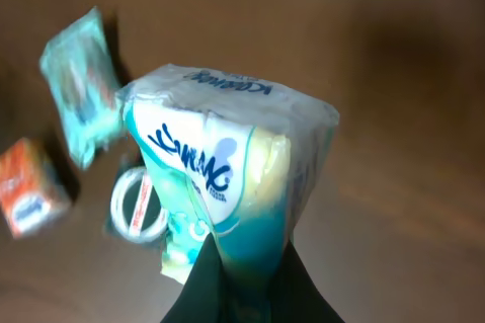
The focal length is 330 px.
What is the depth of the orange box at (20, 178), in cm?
30.2
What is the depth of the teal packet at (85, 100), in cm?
31.2
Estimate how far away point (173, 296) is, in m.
0.275
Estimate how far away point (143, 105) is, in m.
0.088
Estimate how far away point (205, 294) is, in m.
0.061
